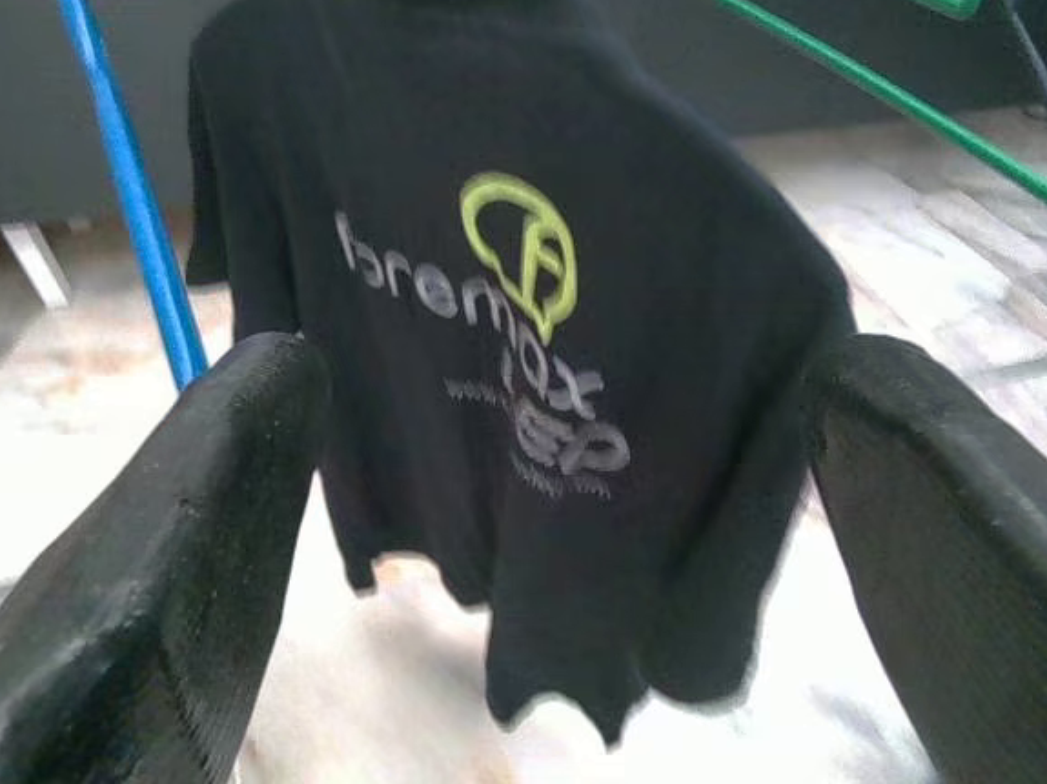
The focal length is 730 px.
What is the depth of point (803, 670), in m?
0.799
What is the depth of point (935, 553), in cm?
7.2
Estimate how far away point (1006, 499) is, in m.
0.065
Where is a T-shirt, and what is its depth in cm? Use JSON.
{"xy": [527, 328], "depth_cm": 34.2}
